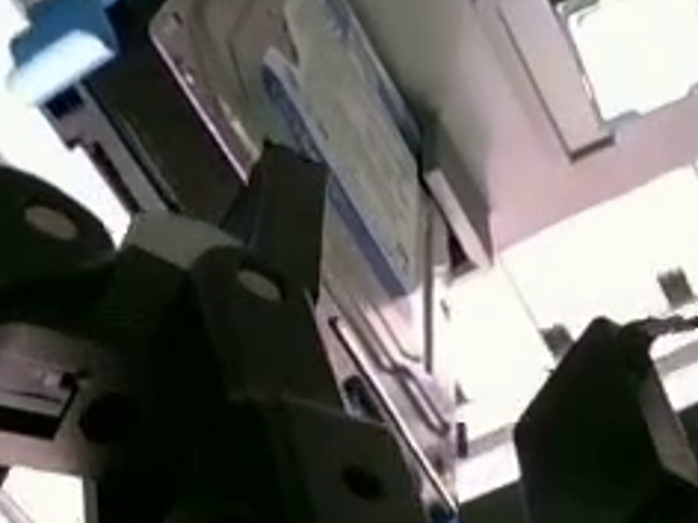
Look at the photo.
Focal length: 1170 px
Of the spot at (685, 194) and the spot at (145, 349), the spot at (685, 194) is lower.
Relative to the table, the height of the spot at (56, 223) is 0.229 metres.
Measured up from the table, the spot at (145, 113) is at 0.154 metres.
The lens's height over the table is 0.324 metres.
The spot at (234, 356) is 0.239 metres above the table.
